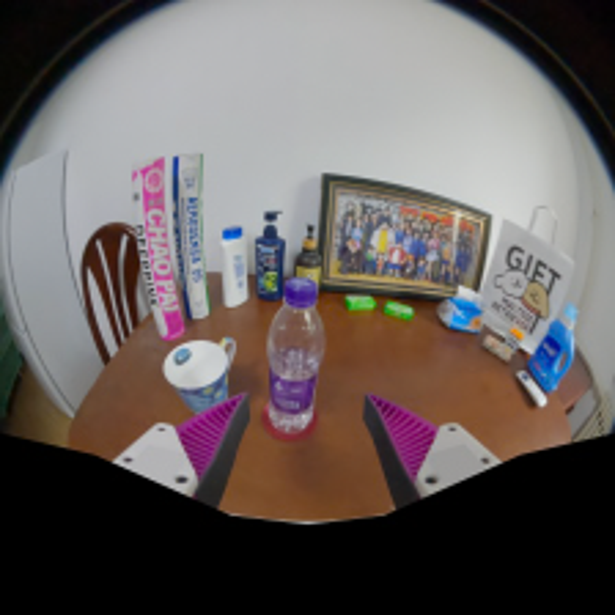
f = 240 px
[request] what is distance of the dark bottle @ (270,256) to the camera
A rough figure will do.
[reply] 23 inches
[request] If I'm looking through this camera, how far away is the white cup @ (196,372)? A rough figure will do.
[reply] 13 inches
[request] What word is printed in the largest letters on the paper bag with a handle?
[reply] GIFT
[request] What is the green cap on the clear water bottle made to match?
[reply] The cap is purple, not green.
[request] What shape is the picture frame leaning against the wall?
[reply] The picture frame is rectangular.
